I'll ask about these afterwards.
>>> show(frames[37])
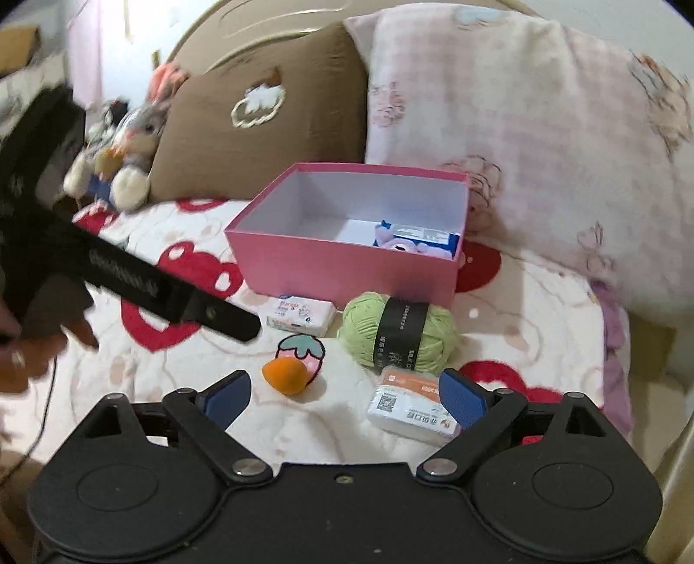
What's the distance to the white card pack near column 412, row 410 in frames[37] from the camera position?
Around 269 millimeters

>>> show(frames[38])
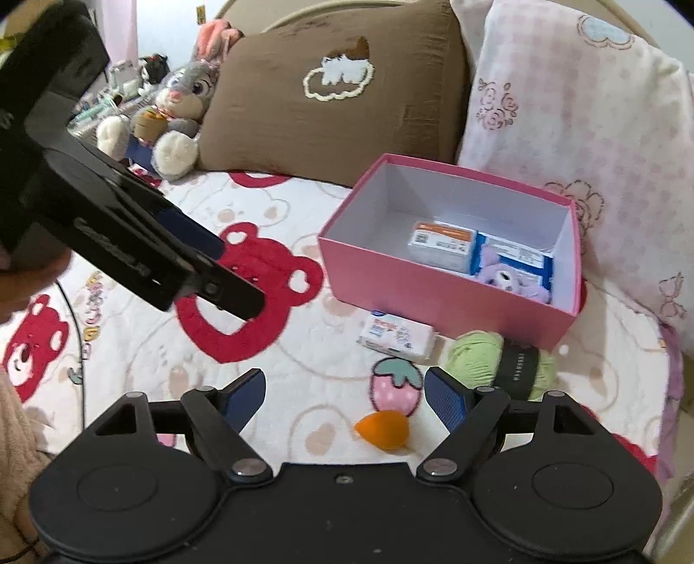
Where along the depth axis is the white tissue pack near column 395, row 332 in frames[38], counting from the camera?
Around 360 millimeters

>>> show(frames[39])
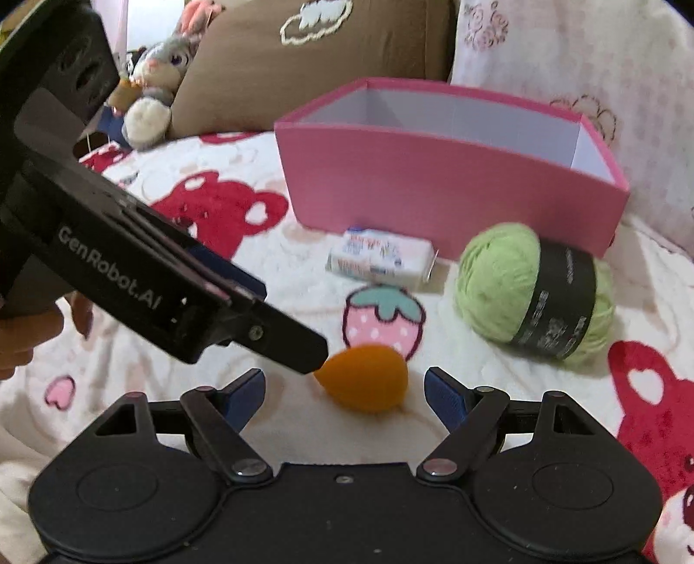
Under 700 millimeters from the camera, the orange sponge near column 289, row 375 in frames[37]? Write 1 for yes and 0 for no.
1

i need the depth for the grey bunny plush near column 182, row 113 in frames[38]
Around 659 millimeters

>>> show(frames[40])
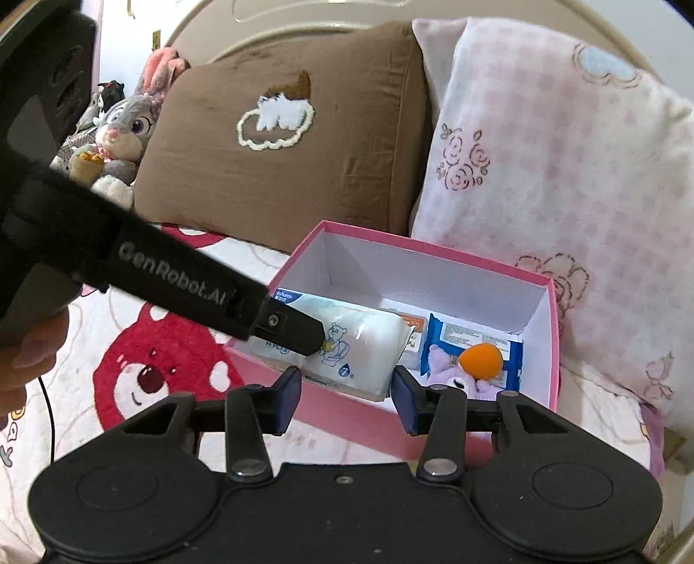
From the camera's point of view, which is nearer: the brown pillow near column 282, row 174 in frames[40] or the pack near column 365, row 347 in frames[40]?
The pack

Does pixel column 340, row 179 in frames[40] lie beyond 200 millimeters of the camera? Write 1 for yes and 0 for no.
1

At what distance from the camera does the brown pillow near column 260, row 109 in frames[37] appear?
Around 519 millimeters

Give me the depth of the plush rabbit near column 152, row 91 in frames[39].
Around 561 millimeters

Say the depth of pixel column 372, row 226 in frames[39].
Around 273 millimeters

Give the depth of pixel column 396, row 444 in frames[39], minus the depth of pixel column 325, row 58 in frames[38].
-278 millimeters

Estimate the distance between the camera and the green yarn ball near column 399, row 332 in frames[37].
Around 296 millimeters

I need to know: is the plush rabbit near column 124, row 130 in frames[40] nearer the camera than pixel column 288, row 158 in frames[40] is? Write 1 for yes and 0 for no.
0

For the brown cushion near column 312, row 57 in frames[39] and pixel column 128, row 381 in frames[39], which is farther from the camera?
The brown cushion near column 312, row 57 in frames[39]

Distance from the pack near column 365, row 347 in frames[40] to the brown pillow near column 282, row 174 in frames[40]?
Around 361 millimeters

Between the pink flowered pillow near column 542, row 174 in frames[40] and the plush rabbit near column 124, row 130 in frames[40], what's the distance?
Around 818 millimeters

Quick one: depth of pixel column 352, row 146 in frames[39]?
Around 222 millimeters

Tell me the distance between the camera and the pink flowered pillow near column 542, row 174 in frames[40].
Around 264 millimeters

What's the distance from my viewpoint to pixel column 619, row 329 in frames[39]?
Around 189 millimeters

